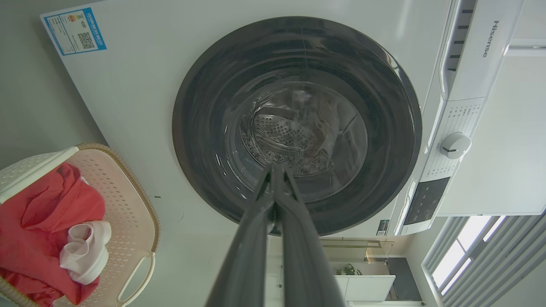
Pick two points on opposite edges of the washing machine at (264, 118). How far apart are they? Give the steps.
True size ≈ 79.6 cm
Opposite edges: (94, 118), (478, 118)
Size in pixels = 478 - 94 = 384 px
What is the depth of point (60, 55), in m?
0.365
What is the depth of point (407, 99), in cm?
32.5
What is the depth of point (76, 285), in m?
0.348
